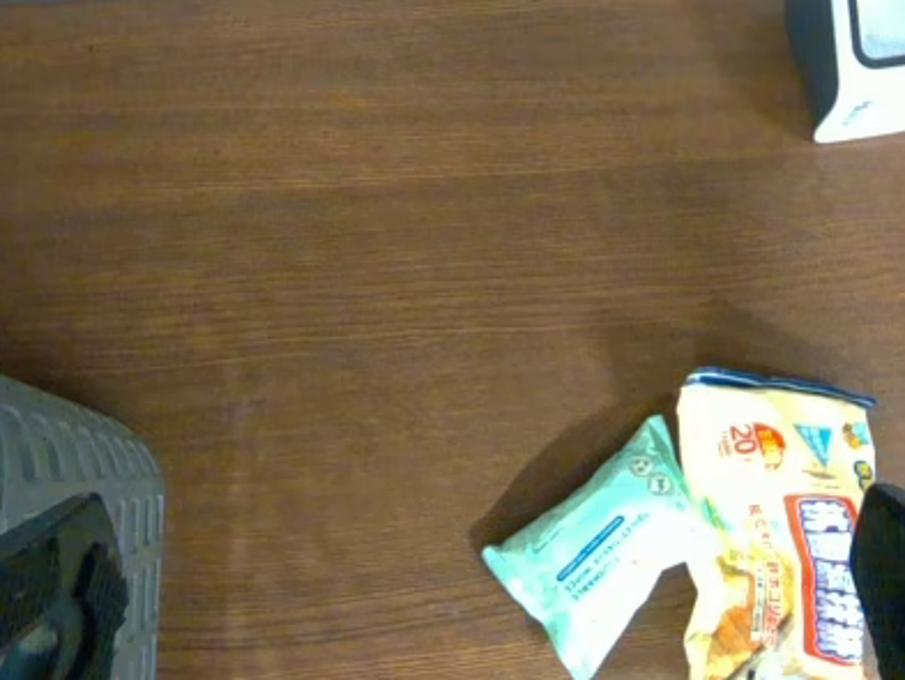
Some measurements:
How far left or right, up or down, and forward or back must the fingertips move to reach the teal packet? A rough figure will do. Tell me briefly. -> Approximately 47 millimeters right, 260 millimeters down and 230 millimeters forward.
